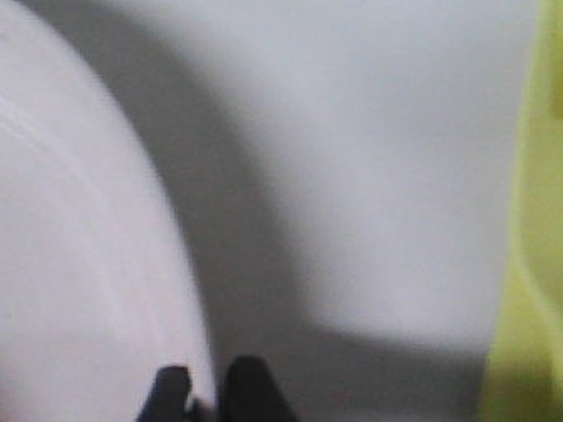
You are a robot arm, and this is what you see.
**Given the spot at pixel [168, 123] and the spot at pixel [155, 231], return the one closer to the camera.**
It's the spot at pixel [155, 231].

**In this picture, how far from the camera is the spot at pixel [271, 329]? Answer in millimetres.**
Roughly 139 mm.

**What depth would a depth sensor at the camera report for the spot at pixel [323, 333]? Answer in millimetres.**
That's 136 mm.

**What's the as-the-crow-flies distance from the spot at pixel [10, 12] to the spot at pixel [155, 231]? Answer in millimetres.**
Roughly 49 mm.

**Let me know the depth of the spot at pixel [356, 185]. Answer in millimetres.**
141 mm or so.

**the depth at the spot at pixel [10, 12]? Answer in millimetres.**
Close to 142 mm.

